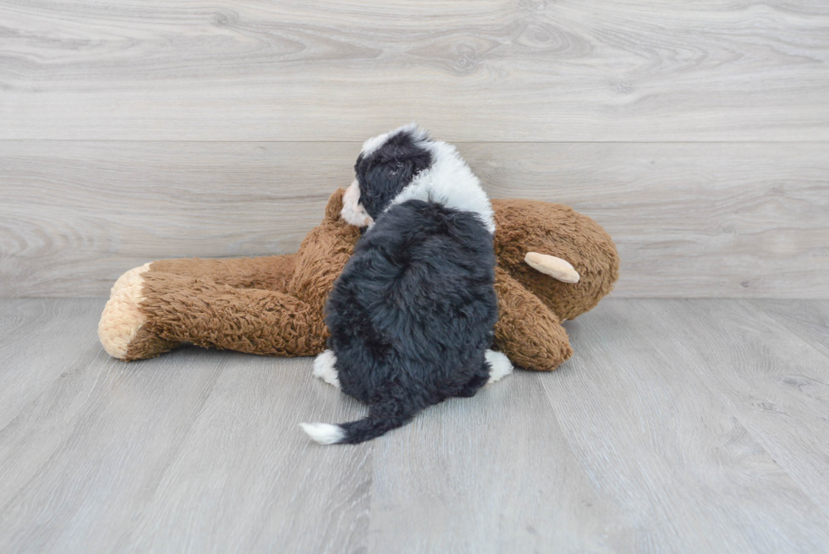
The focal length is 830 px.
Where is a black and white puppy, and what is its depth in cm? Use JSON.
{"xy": [412, 287], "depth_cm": 78.5}
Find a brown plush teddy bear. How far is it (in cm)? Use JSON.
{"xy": [301, 286], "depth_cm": 94.6}
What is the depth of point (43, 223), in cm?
109.0
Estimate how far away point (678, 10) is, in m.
1.03
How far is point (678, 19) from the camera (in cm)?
103.0
